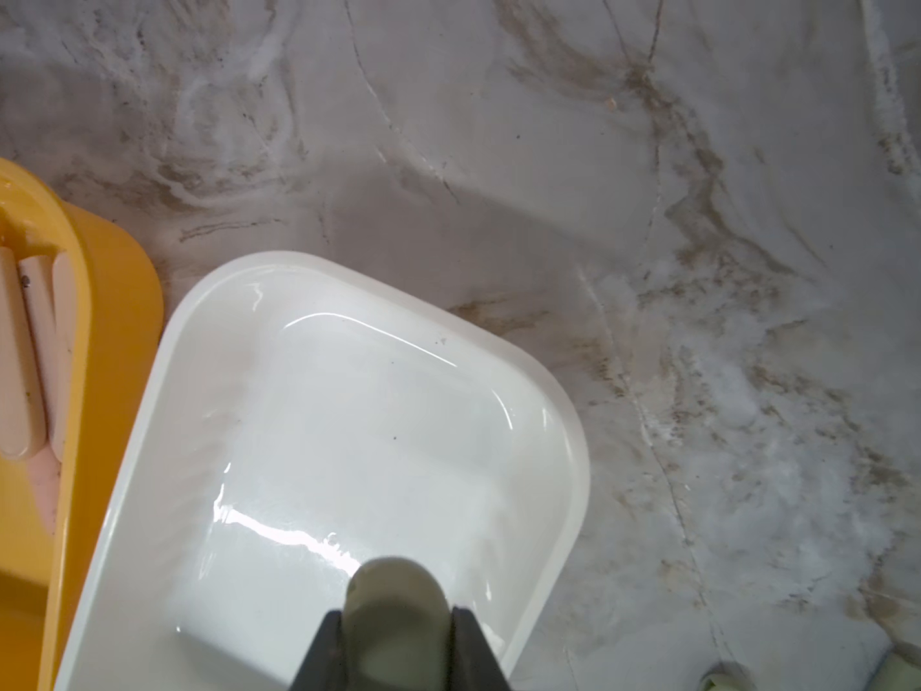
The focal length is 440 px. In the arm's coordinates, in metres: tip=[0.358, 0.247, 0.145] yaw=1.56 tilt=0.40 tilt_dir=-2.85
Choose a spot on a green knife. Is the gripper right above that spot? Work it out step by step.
Green knife: at (397, 586)
Going straight down, the gripper lands at: (402, 634)
Offset right in the image: about 0.001 m
Offset up in the image: about 0.016 m
Image right, in the arm's axes = (cos(yaw), sin(yaw)) = (cos(1.56), sin(1.56)) = (0.011, 1.000)
Image up, in the arm's axes = (-sin(yaw), cos(yaw)) = (-1.000, 0.011)
Move = offset right * image right + offset up * image up = 0.001 * (0.011, 1.000) + 0.016 * (-1.000, 0.011) = (-0.016, 0.001) m
New position = tip + move = (0.358, 0.247) + (-0.016, 0.001) = (0.342, 0.248) m
Distance to move = sqrt((-0.016)^2 + 0.001^2) = 0.016 m
Lined up (within 0.02 m)? 0.016 < 0.02, so yes
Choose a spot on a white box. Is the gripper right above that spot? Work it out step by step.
White box: at (574, 470)
Going straight down, the gripper lands at: (402, 634)
Offset right in the image: about 0.052 m
Offset up in the image: about 0.021 m
Image right, in the arm's axes = (cos(yaw), sin(yaw)) = (cos(1.56), sin(1.56)) = (0.011, 1.000)
Image up, in the arm's axes = (-sin(yaw), cos(yaw)) = (-1.000, 0.011)
Move = offset right * image right + offset up * image up = 0.052 * (0.011, 1.000) + 0.021 * (-1.000, 0.011) = (-0.020, 0.052) m
New position = tip + move = (0.358, 0.247) + (-0.020, 0.052) = (0.338, 0.299) m
Distance to move = sqrt((-0.020)^2 + 0.052^2) = 0.056 m
Lined up (within 0.02 m)? 0.056 >= 0.02, so no
